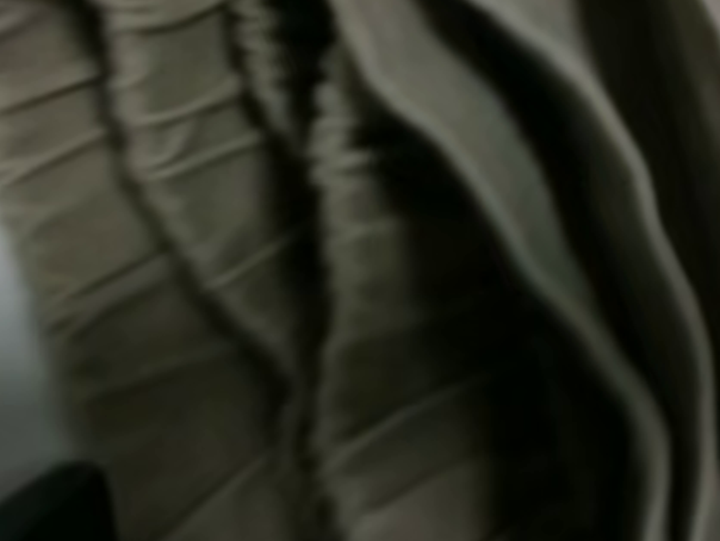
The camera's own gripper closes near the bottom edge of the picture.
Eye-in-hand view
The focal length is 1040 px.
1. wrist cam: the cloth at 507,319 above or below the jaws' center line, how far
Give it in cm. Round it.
up: 2
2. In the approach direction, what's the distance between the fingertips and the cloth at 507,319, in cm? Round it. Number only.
1
